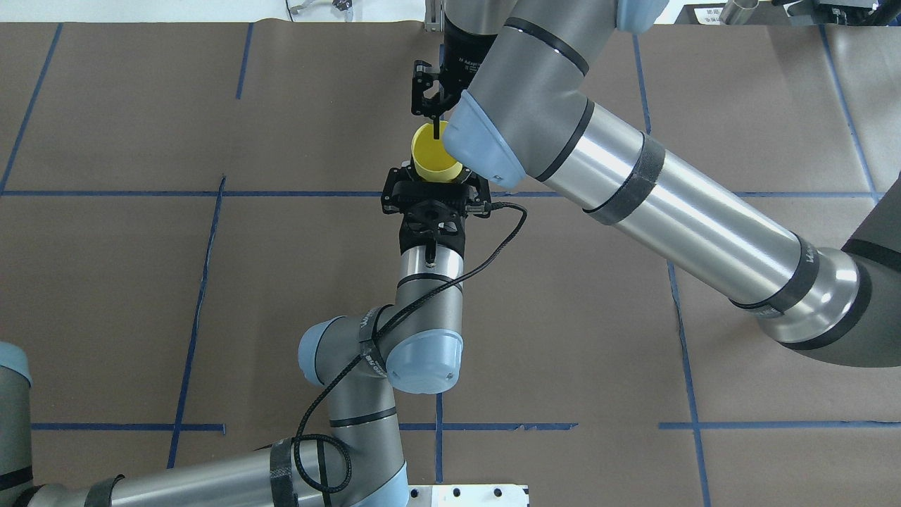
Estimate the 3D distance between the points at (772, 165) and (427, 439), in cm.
80.5
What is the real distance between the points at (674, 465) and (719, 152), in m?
0.572
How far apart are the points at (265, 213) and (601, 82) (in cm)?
69.7
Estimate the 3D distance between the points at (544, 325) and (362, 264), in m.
0.327
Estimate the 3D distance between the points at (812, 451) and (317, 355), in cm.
75.2
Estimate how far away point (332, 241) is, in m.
0.863
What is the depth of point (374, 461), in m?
0.522
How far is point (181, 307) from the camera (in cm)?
82.0
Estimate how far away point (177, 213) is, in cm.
88.5
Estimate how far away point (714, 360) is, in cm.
79.5
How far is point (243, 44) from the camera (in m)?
1.020
